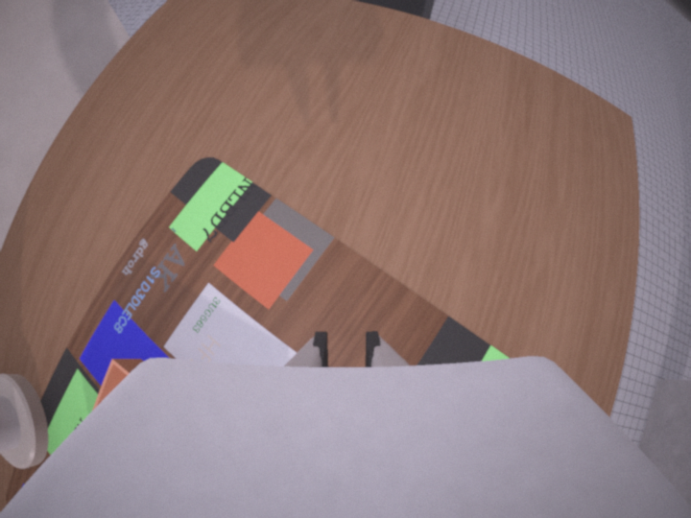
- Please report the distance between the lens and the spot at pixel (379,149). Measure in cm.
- 25.0 cm from the camera.
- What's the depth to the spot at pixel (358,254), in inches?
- It's 9.0 in away.
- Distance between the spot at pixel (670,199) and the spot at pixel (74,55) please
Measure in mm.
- About 2179 mm apart.
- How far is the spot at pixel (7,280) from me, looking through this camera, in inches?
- 8.7 in, roughly.
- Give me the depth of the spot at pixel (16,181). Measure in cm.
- I'd say 36.1 cm.
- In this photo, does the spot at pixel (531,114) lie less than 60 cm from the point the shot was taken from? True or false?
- true
